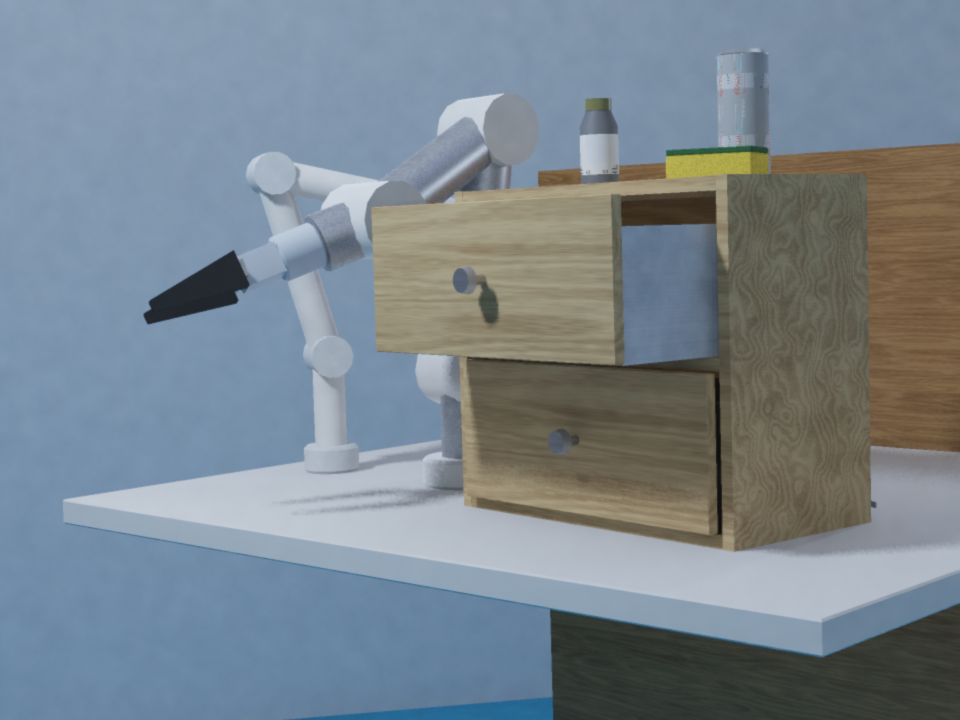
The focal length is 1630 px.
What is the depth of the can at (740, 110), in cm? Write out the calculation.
Actual span ≈ 5.2 cm
Opposite edges: (718, 111), (769, 110)
Span in the image = √((769 - 718)² + (111 - 110)²) = 51 px
Distance = focal length × actual span / span in the image = 1630 × 5.2 / 51 = 166.2 cm
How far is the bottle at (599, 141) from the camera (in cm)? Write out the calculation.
Actual span ≈ 4.1 cm
Opposite edges: (580, 141), (617, 141)
Span in the image = 617 - 580 = 37 px
Distance = focal length × actual span / span in the image = 1630 × 4.1 / 37 = 180.6 cm
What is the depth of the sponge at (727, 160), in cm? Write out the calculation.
Actual span ≈ 10.0 cm
Opposite edges: (666, 164), (767, 159)
Span in the image = √((767 - 666)² + (164 - 159)²) = 101 px
Distance = focal length × actual span / span in the image = 1630 × 10.0 / 101 = 161.4 cm
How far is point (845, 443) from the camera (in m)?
1.62
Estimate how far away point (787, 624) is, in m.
1.27
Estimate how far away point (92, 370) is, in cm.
410.0
